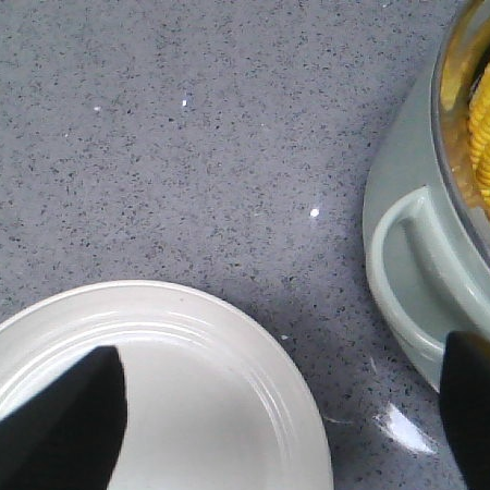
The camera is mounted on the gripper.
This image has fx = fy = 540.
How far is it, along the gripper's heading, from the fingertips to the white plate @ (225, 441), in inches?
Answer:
4.6
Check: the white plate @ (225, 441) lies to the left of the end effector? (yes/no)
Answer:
yes
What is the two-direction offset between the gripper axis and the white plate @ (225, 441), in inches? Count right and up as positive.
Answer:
(-1.0, -4.9)
